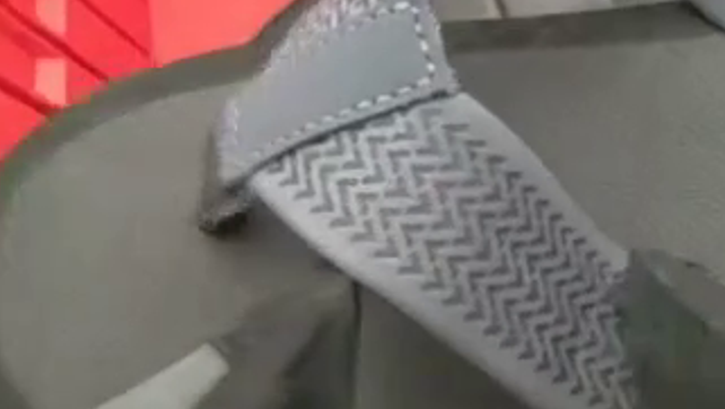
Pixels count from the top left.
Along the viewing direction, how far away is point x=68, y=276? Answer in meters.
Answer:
Its depth is about 0.154 meters.
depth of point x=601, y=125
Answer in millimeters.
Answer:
142 millimeters from the camera.
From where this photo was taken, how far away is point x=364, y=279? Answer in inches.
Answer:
Close to 4.0 inches.
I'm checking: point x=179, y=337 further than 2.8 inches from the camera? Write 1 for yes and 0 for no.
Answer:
1
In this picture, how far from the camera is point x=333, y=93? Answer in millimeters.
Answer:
It's 104 millimeters away.
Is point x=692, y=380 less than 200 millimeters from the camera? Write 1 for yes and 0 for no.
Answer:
1
